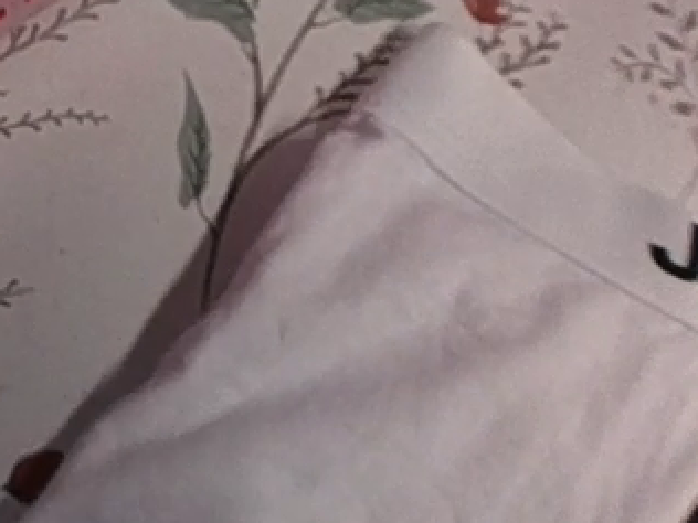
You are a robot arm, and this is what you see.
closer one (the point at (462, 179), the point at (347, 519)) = point at (347, 519)
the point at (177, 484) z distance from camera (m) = 0.132
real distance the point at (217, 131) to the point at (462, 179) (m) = 0.052
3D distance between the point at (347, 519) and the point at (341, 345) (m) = 0.034
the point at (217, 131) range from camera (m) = 0.149
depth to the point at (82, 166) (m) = 0.141
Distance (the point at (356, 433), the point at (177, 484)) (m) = 0.036
